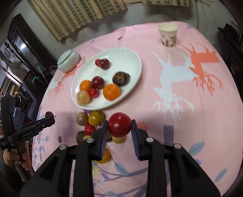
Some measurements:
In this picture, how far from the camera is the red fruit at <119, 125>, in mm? 106 mm.
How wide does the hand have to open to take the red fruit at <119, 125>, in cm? 2.9 cm.
